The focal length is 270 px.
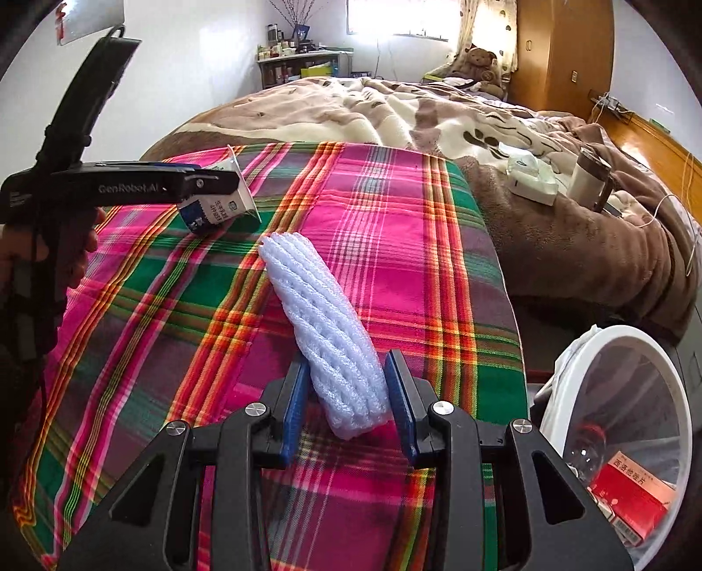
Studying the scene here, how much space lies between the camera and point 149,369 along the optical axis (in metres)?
0.13

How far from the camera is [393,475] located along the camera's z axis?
0.10m

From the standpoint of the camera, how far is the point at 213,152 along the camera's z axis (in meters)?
0.33

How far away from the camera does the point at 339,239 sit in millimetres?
192

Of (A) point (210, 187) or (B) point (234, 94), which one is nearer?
(A) point (210, 187)

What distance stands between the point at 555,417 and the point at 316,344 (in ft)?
0.44

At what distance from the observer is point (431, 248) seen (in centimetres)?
18.5

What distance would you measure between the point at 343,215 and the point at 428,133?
442 millimetres

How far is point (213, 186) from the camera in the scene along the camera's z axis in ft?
0.54

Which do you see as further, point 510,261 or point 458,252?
point 510,261

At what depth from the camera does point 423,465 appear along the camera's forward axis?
0.207 ft

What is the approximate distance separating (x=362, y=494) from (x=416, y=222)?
189 mm

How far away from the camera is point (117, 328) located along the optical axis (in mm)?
148

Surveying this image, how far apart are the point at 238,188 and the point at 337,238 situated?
86 mm

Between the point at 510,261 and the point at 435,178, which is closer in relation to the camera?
the point at 435,178

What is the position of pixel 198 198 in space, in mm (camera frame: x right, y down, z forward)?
(-114, -73, 181)

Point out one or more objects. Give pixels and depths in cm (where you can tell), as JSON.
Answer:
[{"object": "cup", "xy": [219, 207], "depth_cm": 19.0}, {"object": "plaid cloth", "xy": [395, 246], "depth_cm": 18.5}, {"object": "red box", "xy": [632, 501]}, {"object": "white foam net sleeve", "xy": [320, 325]}, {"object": "white trash bin", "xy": [566, 365], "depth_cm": 12.2}]

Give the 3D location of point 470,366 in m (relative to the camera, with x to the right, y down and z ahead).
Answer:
(0.067, 0.040, 0.129)
